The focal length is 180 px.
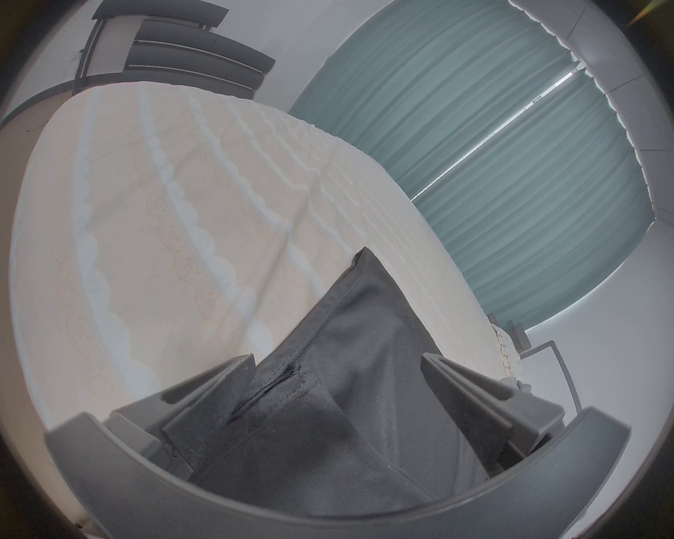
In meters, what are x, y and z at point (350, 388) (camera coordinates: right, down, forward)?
(0.011, 0.095, 0.129)

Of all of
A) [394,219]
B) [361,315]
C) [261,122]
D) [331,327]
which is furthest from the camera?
[394,219]

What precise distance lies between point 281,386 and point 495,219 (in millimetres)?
1767

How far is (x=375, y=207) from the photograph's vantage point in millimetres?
437

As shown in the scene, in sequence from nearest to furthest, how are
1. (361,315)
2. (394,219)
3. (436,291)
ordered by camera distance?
(361,315) < (436,291) < (394,219)

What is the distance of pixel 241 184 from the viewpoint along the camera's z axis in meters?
0.172

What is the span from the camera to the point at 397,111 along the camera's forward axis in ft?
3.936

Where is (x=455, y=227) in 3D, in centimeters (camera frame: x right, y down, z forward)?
(99.7, -35.2, 134.3)

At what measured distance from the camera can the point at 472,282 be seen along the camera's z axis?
1424 mm

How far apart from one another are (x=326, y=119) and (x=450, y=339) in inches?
81.21

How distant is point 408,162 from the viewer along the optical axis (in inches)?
52.88

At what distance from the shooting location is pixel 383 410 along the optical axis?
0.452 ft

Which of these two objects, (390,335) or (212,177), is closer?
(212,177)

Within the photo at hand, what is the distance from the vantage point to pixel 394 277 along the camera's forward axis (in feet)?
0.960

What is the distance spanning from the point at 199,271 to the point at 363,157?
0.930 m

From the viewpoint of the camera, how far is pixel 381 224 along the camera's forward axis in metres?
0.390

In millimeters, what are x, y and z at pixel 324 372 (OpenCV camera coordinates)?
(-8, 76, 124)

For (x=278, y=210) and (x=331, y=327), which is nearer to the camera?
(x=331, y=327)

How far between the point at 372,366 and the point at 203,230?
0.186 m

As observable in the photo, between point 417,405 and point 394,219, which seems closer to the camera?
point 417,405

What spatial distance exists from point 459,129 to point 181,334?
6.023 feet

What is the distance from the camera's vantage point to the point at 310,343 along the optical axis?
13.1 cm

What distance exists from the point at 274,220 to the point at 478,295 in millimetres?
1904
